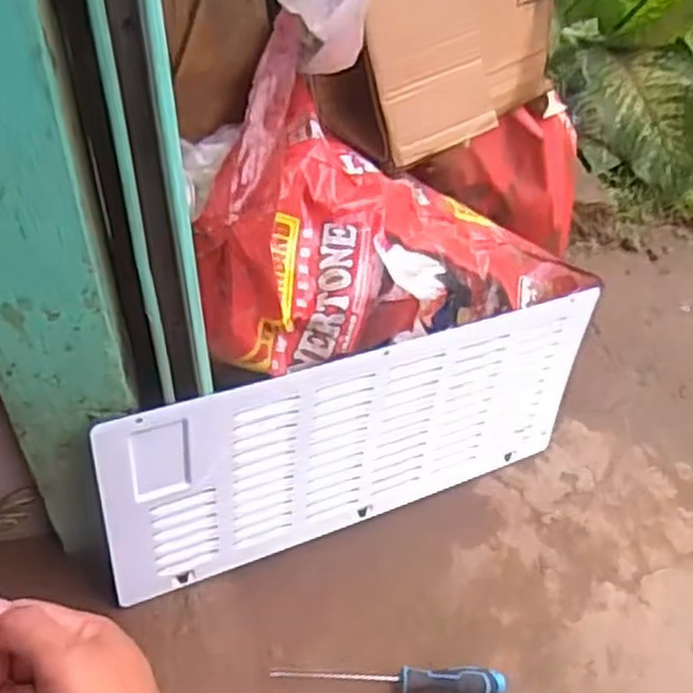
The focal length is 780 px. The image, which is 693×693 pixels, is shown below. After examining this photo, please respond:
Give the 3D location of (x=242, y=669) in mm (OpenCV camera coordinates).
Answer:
(-111, 346, 796)

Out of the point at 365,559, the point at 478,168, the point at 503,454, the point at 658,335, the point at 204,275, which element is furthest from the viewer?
the point at 658,335

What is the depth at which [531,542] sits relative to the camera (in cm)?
97.1

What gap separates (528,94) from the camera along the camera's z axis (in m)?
1.13

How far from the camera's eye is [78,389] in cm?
67.9

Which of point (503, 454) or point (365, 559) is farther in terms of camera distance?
point (503, 454)

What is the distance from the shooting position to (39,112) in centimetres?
51.1

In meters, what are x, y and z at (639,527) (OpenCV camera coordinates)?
(0.387, 0.240, 1.012)

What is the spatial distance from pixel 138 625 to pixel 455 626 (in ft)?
1.17

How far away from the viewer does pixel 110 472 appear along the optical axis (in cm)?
70.8

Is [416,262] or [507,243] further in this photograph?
[507,243]

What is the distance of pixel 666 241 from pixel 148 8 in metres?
1.23

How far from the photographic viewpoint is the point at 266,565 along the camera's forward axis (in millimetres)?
909

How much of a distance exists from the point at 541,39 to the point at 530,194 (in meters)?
0.20

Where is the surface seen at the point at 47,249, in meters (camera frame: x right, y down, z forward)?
(-0.221, -0.069, 0.584)

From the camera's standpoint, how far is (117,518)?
29.32 inches

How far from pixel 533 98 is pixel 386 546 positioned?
657 millimetres

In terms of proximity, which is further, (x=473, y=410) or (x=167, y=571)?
(x=473, y=410)

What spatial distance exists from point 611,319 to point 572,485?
15.57 inches

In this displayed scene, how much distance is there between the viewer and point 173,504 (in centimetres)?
77.7

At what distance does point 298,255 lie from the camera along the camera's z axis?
32.76 inches

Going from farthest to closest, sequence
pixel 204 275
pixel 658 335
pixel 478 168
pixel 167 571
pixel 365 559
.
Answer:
1. pixel 658 335
2. pixel 478 168
3. pixel 365 559
4. pixel 167 571
5. pixel 204 275

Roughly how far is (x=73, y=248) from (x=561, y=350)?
0.62 metres
